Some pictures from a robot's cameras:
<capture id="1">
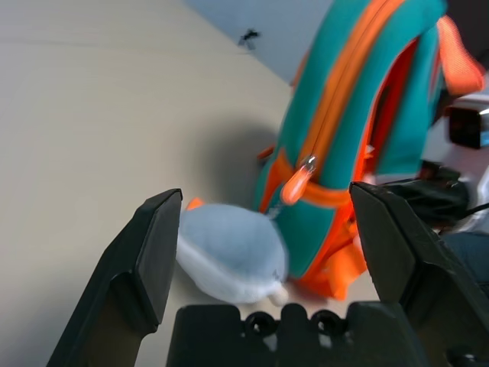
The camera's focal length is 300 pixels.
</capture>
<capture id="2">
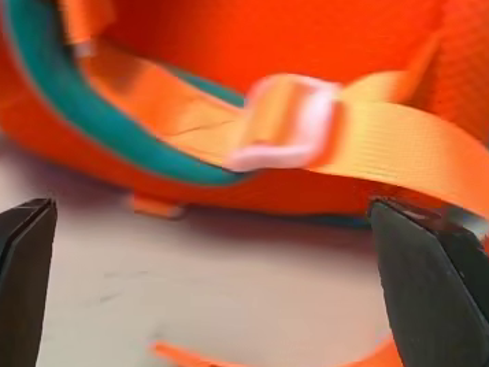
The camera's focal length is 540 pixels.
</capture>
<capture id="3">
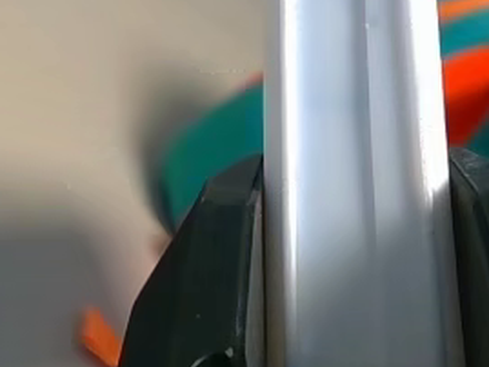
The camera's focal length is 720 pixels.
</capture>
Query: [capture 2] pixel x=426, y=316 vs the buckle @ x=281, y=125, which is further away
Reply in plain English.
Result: Looks like the buckle @ x=281, y=125.
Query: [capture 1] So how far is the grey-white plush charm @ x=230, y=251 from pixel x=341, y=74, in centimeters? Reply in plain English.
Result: 14.5 centimetres or so.
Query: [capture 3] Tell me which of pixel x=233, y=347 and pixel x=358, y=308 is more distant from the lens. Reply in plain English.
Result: pixel x=358, y=308
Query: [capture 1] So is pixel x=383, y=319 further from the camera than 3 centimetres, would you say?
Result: yep
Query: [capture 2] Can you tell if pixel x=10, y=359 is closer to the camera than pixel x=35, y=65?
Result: yep
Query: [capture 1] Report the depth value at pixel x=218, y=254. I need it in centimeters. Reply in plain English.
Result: Roughly 20.8 centimetres from the viewpoint.
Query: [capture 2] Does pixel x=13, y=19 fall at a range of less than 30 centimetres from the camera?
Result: yep
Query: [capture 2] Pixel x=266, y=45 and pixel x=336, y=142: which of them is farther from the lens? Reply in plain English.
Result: Pixel x=266, y=45 is the more distant one.
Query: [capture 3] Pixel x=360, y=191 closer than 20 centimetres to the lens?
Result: yep
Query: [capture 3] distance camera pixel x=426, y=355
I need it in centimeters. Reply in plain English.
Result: It's roughly 10.2 centimetres from the lens.
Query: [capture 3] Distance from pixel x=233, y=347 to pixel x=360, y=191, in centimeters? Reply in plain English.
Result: They're about 3.6 centimetres apart.
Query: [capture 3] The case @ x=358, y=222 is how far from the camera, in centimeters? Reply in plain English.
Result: Maybe 10.8 centimetres.
